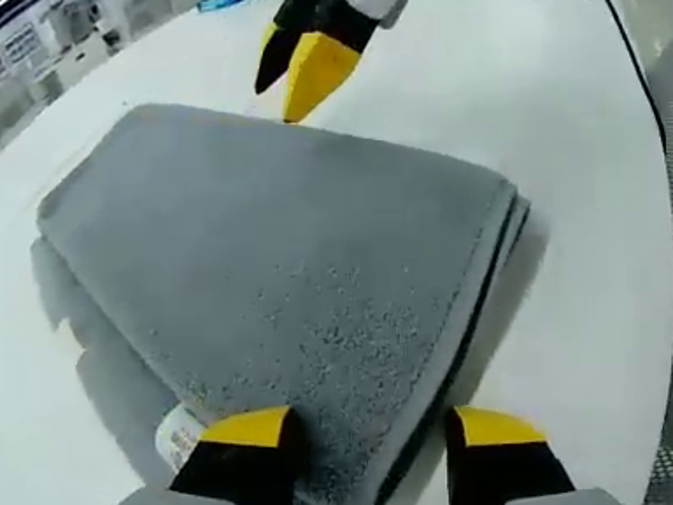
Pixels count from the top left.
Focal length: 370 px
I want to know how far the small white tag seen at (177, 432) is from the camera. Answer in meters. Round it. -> In camera coordinates, the small white tag seen at (177, 432) has a depth of 0.13 meters.
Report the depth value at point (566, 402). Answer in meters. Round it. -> The camera's distance to point (566, 402) comes out to 0.11 meters.
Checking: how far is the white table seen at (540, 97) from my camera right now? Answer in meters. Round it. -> The white table seen at (540, 97) has a depth from the camera of 0.23 meters.
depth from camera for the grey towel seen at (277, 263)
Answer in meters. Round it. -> The distance between the lens and the grey towel seen at (277, 263) is 0.16 meters.
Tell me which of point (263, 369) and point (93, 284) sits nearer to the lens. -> In the comparison between point (263, 369) and point (93, 284), the closer to the camera is point (263, 369).
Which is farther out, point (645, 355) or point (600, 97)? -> Checking point (645, 355) against point (600, 97), the farther from the camera turns out to be point (600, 97).
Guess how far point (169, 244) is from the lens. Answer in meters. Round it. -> Along the camera's viewing axis, point (169, 244) is 0.19 meters out.
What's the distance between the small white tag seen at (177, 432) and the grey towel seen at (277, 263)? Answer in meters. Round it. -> The distance of the small white tag seen at (177, 432) from the grey towel seen at (277, 263) is about 0.09 meters.
